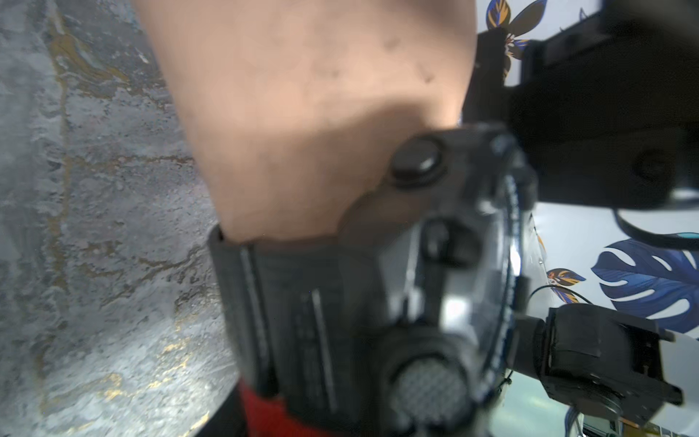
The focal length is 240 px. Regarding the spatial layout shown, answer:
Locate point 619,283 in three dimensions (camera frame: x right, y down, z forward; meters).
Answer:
(0.520, 0.137, 0.462)

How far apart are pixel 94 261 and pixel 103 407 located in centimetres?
6.3

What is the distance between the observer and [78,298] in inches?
4.33

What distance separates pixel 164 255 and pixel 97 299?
3.0cm

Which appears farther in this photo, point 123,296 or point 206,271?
point 206,271

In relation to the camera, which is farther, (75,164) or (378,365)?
(75,164)

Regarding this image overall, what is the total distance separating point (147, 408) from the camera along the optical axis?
121mm

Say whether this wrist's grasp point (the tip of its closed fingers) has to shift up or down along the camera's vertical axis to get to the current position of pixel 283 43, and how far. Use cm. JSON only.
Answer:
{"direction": "up", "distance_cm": 7.9}

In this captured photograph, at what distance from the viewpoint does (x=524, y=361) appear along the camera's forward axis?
0.28 m

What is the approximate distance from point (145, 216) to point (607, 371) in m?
0.39

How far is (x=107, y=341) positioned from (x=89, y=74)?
4.69 inches

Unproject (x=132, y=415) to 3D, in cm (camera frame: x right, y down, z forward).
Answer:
(-10.2, 9.4, 11.8)

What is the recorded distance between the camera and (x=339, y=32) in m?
0.05

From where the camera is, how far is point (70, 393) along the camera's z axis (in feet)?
0.35

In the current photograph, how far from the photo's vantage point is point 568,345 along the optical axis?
9.76 inches

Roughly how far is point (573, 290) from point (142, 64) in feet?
2.45

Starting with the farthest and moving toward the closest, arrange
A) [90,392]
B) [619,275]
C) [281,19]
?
[619,275], [90,392], [281,19]

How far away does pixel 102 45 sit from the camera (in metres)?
0.12

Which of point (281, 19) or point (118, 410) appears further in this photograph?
point (118, 410)

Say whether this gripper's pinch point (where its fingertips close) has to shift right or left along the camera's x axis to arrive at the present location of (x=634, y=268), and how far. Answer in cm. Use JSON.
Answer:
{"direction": "right", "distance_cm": 52.2}

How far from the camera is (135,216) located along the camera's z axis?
12.4 centimetres

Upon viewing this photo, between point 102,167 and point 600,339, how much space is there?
1.357 feet

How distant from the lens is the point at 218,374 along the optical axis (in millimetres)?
141

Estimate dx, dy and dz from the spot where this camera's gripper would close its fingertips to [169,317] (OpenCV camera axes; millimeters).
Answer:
(-92, 4, 34)

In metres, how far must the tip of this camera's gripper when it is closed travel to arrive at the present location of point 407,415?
0.05

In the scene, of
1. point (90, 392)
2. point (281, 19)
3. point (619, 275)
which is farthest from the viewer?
point (619, 275)

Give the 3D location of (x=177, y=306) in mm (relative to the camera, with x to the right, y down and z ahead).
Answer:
(-90, 50, 131)
